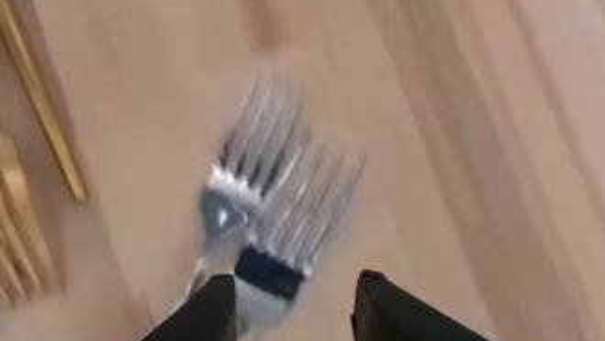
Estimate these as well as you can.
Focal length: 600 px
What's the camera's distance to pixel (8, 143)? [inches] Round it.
~7 inches
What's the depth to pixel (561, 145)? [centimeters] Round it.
~22 centimeters
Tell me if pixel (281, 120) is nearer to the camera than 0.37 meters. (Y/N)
Y
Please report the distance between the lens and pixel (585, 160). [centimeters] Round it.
~22 centimeters
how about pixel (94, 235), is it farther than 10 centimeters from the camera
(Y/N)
Y
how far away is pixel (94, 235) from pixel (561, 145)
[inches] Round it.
~7 inches
